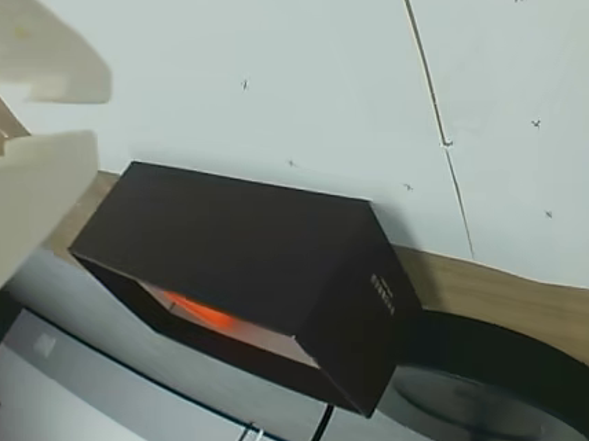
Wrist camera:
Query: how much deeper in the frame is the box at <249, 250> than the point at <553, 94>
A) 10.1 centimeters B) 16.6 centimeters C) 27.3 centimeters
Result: A)
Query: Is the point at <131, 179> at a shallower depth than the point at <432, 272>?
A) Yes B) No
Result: B)
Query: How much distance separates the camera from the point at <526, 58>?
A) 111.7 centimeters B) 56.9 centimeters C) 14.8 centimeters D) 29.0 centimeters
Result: C)
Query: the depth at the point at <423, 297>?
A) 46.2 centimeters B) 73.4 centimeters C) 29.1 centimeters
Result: C)
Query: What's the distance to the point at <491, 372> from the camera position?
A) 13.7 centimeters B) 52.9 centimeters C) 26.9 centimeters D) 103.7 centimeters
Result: C)
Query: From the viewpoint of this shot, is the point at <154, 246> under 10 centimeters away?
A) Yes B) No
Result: B)
